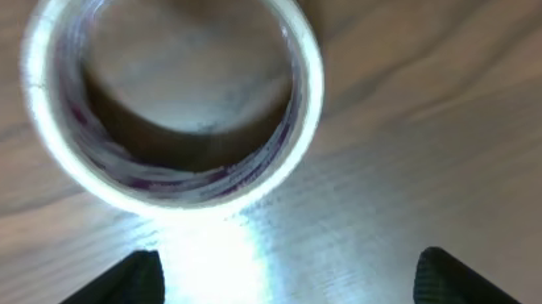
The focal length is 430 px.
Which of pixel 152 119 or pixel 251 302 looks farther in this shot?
pixel 251 302

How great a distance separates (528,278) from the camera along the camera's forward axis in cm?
20.2

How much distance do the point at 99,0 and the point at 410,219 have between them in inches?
5.86

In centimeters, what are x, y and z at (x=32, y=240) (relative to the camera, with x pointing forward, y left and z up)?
(17.8, 9.6, -3.5)

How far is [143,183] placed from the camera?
0.507 ft

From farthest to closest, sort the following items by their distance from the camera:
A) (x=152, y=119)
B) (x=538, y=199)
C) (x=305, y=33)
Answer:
(x=538, y=199) → (x=152, y=119) → (x=305, y=33)

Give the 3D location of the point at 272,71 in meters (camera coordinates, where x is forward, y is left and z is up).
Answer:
(0.157, -0.001, 0.030)

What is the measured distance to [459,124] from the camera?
0.169 m

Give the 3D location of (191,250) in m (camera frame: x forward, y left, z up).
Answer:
(0.184, 0.033, -0.041)

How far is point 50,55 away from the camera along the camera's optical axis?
129 mm

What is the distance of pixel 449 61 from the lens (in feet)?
0.521

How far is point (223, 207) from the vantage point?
0.488 ft

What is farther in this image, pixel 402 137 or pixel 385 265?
pixel 385 265

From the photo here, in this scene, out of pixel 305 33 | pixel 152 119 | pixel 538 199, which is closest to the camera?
pixel 305 33

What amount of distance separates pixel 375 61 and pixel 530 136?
7.6cm

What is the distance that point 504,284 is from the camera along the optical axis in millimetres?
203

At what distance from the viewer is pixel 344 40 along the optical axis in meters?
0.154

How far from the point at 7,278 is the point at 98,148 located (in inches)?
3.17

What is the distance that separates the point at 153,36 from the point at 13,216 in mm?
92

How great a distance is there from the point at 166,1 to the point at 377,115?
88 millimetres

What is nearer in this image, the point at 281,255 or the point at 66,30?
the point at 66,30

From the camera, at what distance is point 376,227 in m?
0.186
